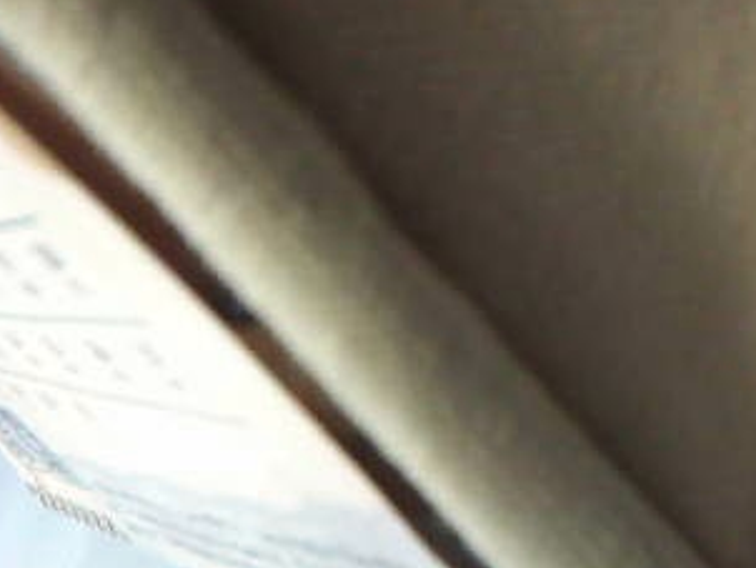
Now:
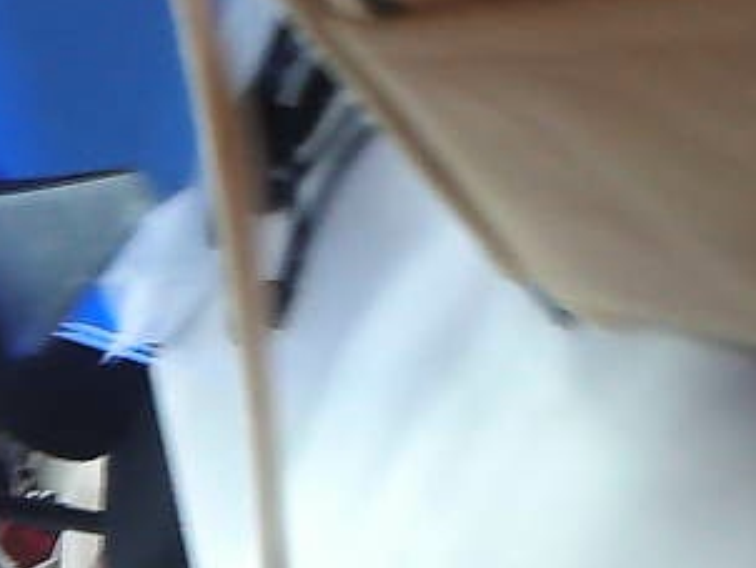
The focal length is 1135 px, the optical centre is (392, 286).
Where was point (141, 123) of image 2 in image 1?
out of view
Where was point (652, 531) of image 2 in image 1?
out of view
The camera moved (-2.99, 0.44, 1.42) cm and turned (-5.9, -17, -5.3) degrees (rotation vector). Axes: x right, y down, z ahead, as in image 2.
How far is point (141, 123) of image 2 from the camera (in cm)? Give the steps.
Match in image 1: out of view, so can't triangulate
Depth by eye ≈ 55.3 cm
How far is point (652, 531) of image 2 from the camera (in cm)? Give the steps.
Match in image 1: out of view, so can't triangulate
Depth by eye ≈ 20.7 cm
